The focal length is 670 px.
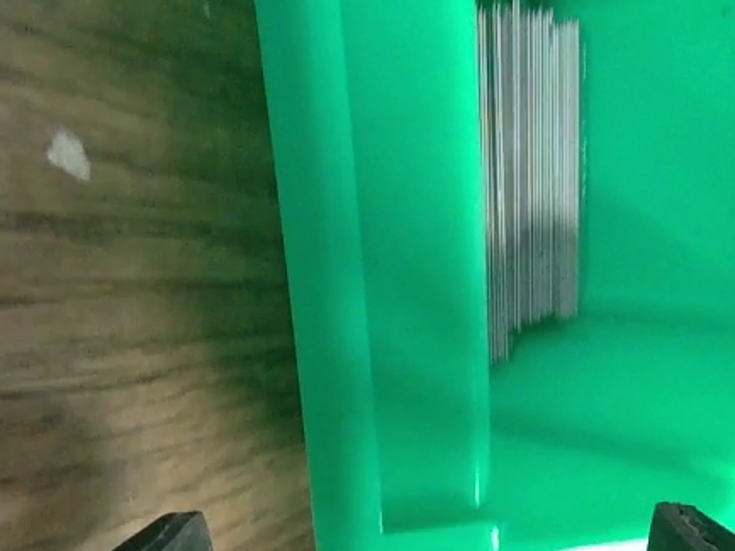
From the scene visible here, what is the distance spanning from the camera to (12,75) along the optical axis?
8.9 cm

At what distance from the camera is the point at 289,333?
13.1cm

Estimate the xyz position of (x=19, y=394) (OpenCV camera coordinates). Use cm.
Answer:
(-4.6, 1.6, 9.1)

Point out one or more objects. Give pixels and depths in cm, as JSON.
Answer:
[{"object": "green bin", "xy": [386, 234], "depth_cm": 8.2}]

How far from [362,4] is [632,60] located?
0.489 feet

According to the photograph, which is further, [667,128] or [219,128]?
[667,128]

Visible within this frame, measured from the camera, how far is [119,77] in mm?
101

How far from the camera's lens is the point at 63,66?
94 millimetres

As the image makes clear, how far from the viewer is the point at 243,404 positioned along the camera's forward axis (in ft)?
0.401

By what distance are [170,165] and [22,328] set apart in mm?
33

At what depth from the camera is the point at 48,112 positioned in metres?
0.092

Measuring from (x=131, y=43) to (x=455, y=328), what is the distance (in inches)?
2.49

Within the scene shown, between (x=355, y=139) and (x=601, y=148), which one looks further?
(x=601, y=148)

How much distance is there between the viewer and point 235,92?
11.8 cm

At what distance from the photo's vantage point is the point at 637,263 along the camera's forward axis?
0.689ft

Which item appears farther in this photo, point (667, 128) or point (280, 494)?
point (667, 128)

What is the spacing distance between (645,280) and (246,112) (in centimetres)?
14.6

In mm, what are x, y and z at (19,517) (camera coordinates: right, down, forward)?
(-46, 32, 91)
